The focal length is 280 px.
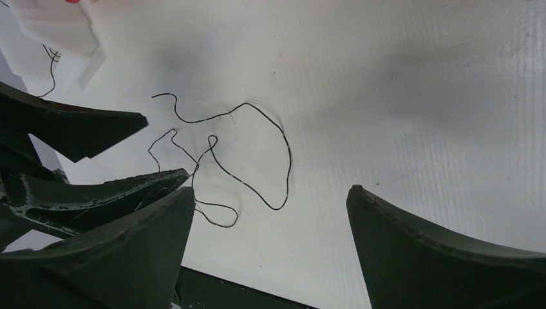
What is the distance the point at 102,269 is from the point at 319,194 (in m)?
0.21

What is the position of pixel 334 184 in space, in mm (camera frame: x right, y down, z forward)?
(57, 27, 248)

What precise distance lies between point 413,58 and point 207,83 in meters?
0.20

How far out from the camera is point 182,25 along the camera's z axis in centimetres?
28.9

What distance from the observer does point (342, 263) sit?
0.27m

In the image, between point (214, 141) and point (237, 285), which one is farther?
point (237, 285)

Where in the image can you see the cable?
(290,161)

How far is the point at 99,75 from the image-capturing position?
16.60 inches

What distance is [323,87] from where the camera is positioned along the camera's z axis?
0.22 metres

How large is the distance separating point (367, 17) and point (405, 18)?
0.03 meters

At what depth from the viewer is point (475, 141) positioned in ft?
0.58

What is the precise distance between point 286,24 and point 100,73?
33.3 centimetres

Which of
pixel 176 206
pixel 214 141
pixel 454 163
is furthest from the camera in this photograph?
pixel 214 141

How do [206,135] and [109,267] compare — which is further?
[206,135]

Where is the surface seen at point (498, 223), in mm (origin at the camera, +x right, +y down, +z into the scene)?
(154, 47, 184)

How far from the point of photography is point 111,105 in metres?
0.43

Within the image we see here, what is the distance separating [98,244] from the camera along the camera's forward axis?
0.07 meters

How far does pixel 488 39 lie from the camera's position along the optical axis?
0.16m
